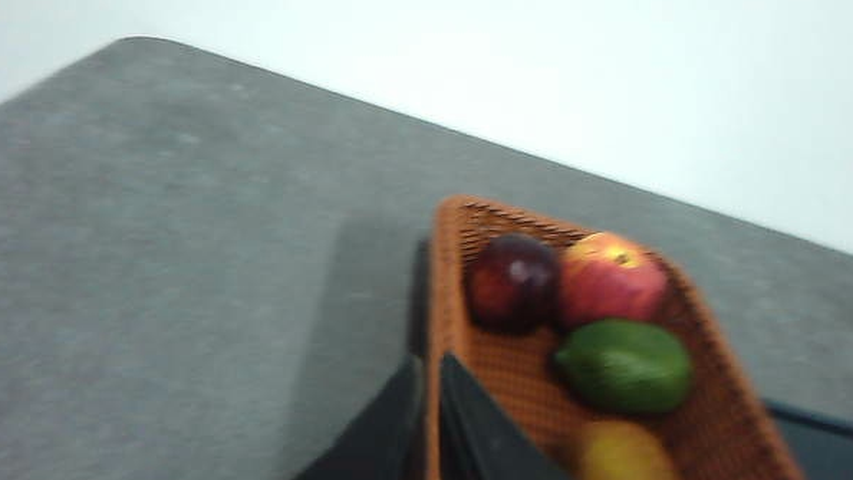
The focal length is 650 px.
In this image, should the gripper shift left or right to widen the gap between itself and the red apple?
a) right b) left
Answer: b
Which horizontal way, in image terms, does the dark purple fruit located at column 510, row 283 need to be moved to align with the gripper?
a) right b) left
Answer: b
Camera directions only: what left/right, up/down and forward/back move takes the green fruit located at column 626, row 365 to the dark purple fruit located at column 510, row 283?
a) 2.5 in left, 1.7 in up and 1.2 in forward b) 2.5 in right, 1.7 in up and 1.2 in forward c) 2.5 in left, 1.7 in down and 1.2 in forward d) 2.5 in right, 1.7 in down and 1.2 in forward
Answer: a
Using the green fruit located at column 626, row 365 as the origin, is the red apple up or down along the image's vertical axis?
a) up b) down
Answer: a
